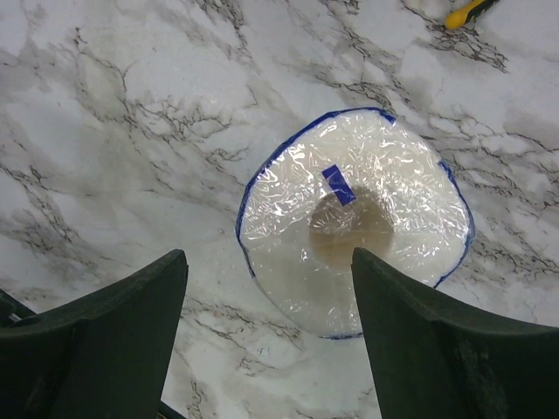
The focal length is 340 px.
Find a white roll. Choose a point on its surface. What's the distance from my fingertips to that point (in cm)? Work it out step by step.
Where the fingertips would meet: pixel (267, 256), depth ≈ 14.9 cm
White roll: pixel (355, 181), depth ≈ 15.8 cm
Forward = object depth - fingertip depth = 15.8 - 14.9 = 0.9 cm
Right of the fingertips ≈ 4.0 cm
Down from the fingertips ≈ -3.4 cm
Total distance = √(forward² + right² + down²) = √(0.9² + 4.0² + (-3.4)²) = 5.3 cm
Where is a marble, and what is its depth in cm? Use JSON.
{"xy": [144, 108], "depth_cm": 27.6}
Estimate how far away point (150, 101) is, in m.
0.275
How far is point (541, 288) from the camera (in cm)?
26.6
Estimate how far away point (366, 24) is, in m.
0.263
